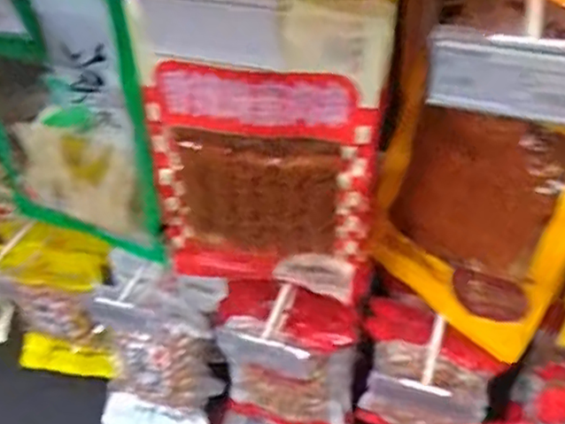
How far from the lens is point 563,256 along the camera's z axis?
1.492 ft

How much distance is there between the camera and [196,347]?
2.159ft

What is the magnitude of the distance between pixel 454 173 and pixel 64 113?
0.317 meters

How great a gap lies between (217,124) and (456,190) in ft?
0.650

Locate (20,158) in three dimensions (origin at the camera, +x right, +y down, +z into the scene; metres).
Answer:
(-0.246, -0.051, 0.597)

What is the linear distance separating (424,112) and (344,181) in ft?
0.326

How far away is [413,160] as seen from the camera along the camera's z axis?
53.3 centimetres

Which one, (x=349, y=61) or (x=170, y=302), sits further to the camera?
(x=170, y=302)

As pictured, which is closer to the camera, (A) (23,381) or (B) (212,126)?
(B) (212,126)

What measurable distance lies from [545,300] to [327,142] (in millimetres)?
205

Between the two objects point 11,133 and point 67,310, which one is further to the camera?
point 67,310

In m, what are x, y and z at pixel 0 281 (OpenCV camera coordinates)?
(-0.311, 0.076, 0.700)

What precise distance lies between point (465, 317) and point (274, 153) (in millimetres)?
225

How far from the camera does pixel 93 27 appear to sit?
0.430 metres

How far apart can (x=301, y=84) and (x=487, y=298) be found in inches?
9.36

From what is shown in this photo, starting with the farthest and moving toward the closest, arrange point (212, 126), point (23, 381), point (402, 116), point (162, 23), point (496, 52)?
point (23, 381)
point (402, 116)
point (212, 126)
point (162, 23)
point (496, 52)

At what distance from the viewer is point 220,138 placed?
0.449 meters

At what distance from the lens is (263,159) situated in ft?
1.508

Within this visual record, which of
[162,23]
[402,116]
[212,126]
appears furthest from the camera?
[402,116]

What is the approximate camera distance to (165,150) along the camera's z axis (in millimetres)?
476

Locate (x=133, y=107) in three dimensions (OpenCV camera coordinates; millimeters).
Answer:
(-109, -77, 465)

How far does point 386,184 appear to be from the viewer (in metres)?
0.563

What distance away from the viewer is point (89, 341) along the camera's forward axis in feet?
2.531
